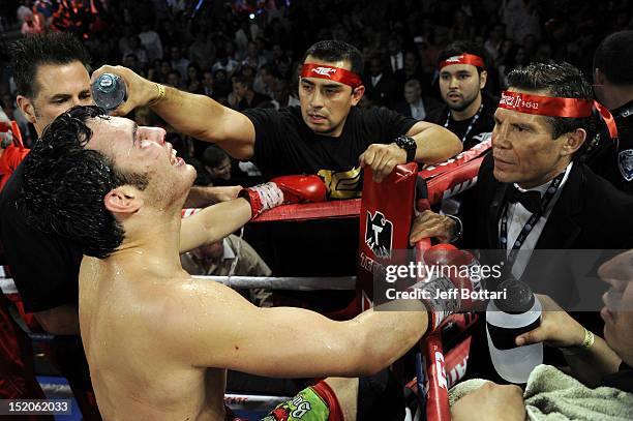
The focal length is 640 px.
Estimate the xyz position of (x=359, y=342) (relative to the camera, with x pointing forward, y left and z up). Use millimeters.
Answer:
(1570, -106, -326)

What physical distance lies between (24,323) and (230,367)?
1346 mm

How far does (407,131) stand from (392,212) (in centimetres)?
91

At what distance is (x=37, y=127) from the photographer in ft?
8.15

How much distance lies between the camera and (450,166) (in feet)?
8.14

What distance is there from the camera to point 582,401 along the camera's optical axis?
149 centimetres

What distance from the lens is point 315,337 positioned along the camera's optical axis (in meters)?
1.54

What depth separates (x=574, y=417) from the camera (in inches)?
57.6

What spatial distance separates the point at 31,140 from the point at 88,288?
8492 millimetres

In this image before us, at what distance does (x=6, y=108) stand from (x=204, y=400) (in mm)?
9070

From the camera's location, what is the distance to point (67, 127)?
1.64m

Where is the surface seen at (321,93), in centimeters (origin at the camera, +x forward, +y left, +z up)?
(274, -2, 50)

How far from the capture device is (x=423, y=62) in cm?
791

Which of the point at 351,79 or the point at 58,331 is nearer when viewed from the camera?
the point at 58,331

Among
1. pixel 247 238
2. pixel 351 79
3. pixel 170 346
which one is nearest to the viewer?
pixel 170 346

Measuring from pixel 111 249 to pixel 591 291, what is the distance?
1.44 meters

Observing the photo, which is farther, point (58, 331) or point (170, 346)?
point (58, 331)

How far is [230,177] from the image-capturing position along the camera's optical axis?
5.56m

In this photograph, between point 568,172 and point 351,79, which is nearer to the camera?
point 568,172

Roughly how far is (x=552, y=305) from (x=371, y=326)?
527 mm

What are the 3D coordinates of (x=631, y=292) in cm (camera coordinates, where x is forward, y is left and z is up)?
(141, -69, -18)

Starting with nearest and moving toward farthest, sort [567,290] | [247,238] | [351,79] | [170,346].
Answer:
1. [170,346]
2. [567,290]
3. [351,79]
4. [247,238]

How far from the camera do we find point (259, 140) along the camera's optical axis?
2.74 metres
